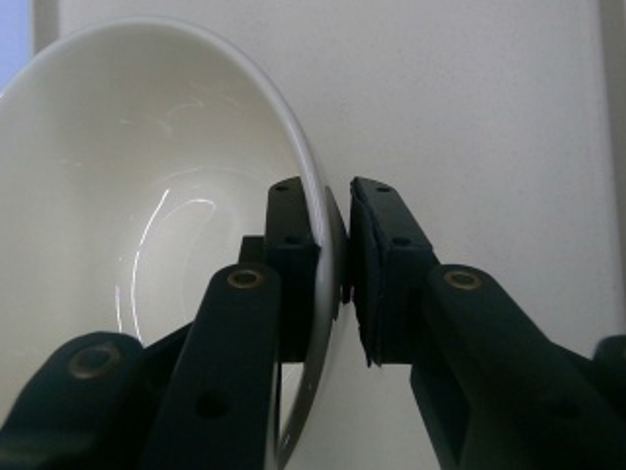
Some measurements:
(1) From where the camera stands, is the bowl at pixel (98, 243) or pixel (613, 286) closer? Tell me briefly.
Solution: The bowl at pixel (98, 243) is the nearer one.
(2) Do you think pixel (149, 220) or pixel (597, 118) is closer to the camera? Tell me briefly.
Solution: I'd say pixel (149, 220).
(3) Please report the distance between the lens and pixel (445, 308). Tell me briefly.
Solution: 6.4 cm from the camera.
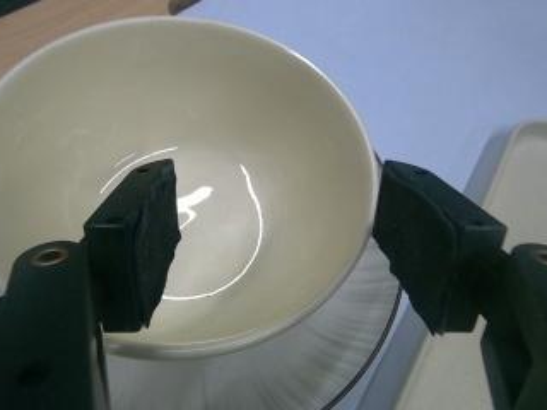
(4) From where the camera stands, is pixel (387, 364) or pixel (488, 173) closer? Tell me briefly.
Solution: Pixel (387, 364) is the nearer one.
(5) Do you think pixel (115, 149) or pixel (525, 195) is closer to the camera? Tell me briefly.
Solution: I'd say pixel (115, 149).
(6) Please report the distance between the lens and pixel (281, 127). Tell me briefly.
Solution: 15.4 cm from the camera.
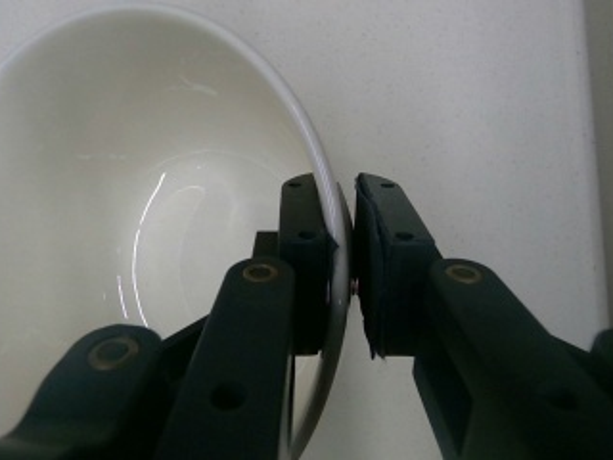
(7) From where the camera stands, is pixel (401, 150) or the cream bowl at pixel (94, 238) closer? Tell me briefly.
Solution: The cream bowl at pixel (94, 238) is the nearer one.
(8) Do you think pixel (12, 326) or pixel (497, 165) is closer to the camera? Tell me briefly.
Solution: I'd say pixel (12, 326).
(9) Please report the distance between the lens and pixel (460, 121). Tell me briefly.
Solution: 15.4 cm from the camera.
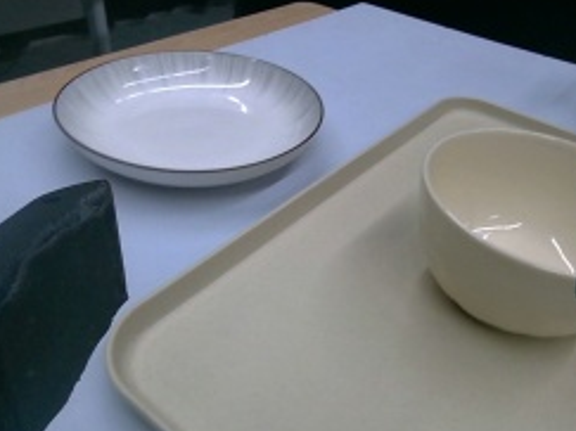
(10) From where the camera stands, is the white plate at pixel (188, 112) or the cream tray at pixel (290, 396) closer? Tell me briefly.
Solution: The cream tray is the nearer one.
(11) Do you think pixel (427, 384) or the cream bowl at pixel (513, 223) is closer to the camera? Tell me briefly.
Solution: I'd say pixel (427, 384).
(12) Please report the distance between the lens and pixel (112, 356). Tell me briefly.
Solution: 21.4 cm from the camera.
